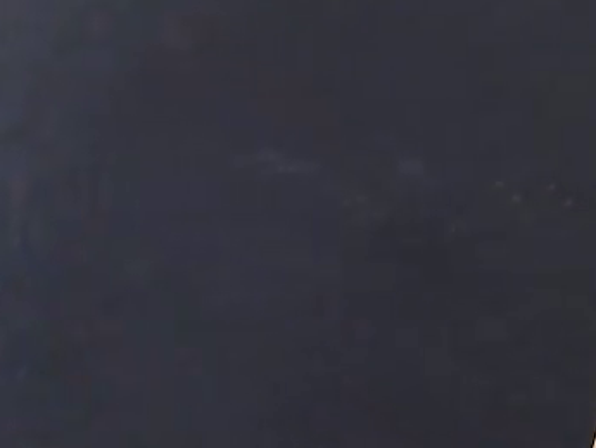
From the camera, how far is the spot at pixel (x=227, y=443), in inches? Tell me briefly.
15.0 in from the camera.
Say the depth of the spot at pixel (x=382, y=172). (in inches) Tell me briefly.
17.7 in.
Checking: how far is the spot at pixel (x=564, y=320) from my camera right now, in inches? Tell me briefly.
Depth: 16.0 in.
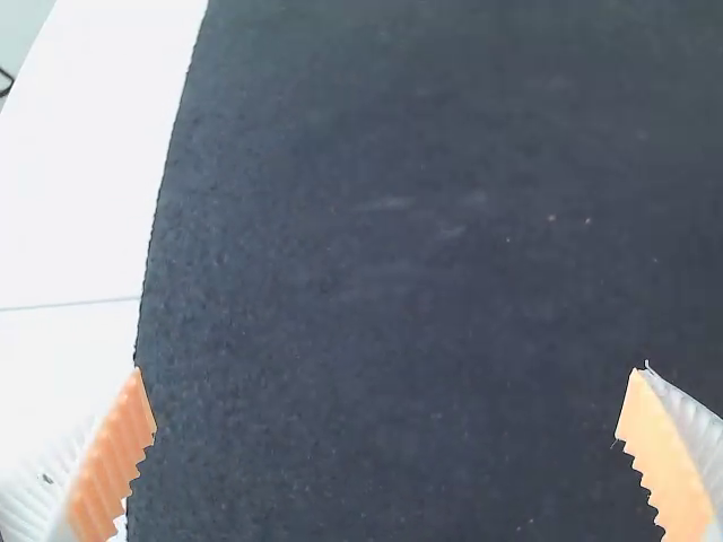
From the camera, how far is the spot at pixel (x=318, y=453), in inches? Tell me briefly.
13.9 in from the camera.
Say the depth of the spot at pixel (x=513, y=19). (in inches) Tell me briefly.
20.3 in.
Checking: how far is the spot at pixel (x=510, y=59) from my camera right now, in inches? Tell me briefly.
Depth: 19.3 in.
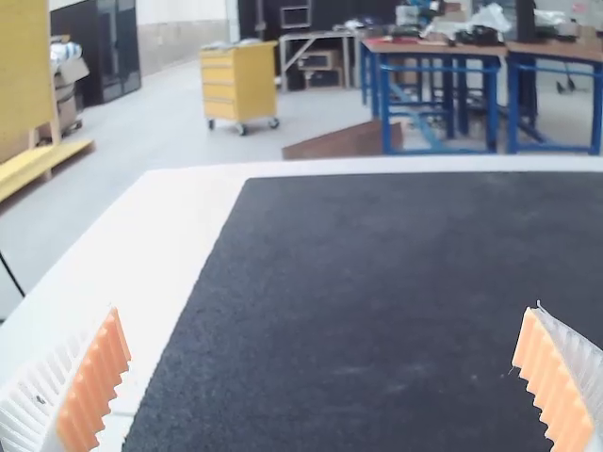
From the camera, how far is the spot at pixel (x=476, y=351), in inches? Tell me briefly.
17.8 in from the camera.
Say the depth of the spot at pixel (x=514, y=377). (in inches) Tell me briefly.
16.2 in.
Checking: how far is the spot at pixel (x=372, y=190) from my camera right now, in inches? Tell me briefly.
Depth: 34.6 in.
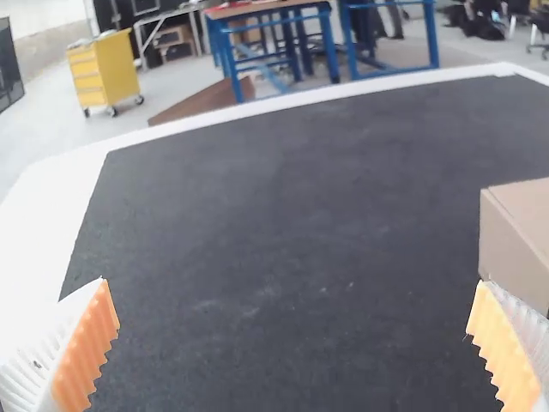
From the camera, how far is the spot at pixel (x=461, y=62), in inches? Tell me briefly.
183.6 in from the camera.
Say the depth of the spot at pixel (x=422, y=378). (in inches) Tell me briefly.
12.5 in.
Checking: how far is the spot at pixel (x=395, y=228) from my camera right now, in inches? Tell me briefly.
Depth: 19.8 in.
